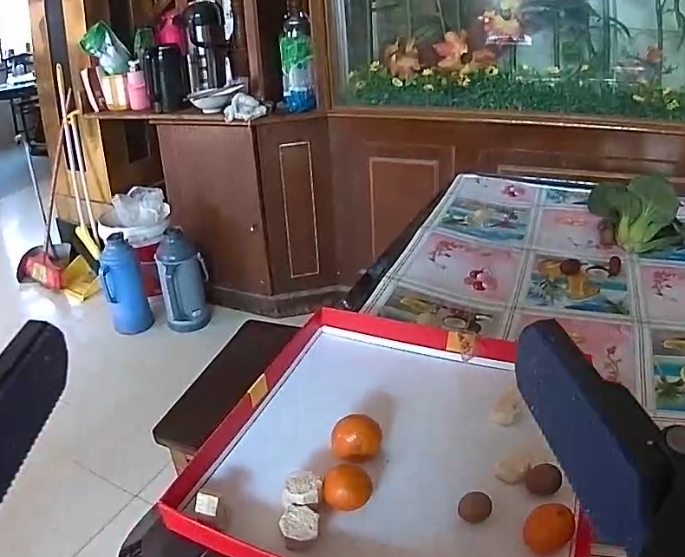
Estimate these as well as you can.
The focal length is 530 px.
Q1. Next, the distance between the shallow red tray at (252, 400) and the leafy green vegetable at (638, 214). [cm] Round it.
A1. approx. 54 centimeters

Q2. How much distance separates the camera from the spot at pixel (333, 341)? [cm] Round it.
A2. approx. 51 centimeters

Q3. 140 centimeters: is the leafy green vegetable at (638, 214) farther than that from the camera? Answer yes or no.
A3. no

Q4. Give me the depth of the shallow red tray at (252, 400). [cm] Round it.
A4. approx. 41 centimeters

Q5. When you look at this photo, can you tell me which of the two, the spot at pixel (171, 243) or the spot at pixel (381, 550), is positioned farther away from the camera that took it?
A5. the spot at pixel (171, 243)

